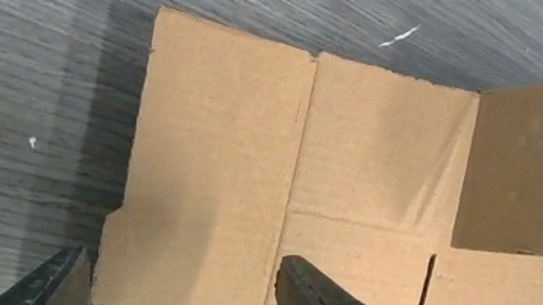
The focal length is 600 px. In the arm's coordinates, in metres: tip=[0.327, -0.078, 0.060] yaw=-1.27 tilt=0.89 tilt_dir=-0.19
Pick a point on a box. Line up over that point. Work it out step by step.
Box: at (496, 219)
Going straight down, the gripper lands at: (147, 245)
Offset right in the image ≈ 0.107 m
Offset up in the image ≈ 0.004 m
Image right, in the arm's axes = (cos(yaw), sin(yaw)) = (cos(-1.27), sin(-1.27)) = (0.296, -0.955)
Image up, in the arm's axes = (-sin(yaw), cos(yaw)) = (0.955, 0.296)
Move = offset right * image right + offset up * image up = 0.107 * (0.296, -0.955) + 0.004 * (0.955, 0.296) = (0.035, -0.101) m
Goal = tip + move = (0.327, -0.078) + (0.035, -0.101) = (0.362, -0.179) m
Length of the move = sqrt(0.035^2 + (-0.101)^2) = 0.107 m
Lined up before the move (within 0.02 m)? 0.107 >= 0.02, so no
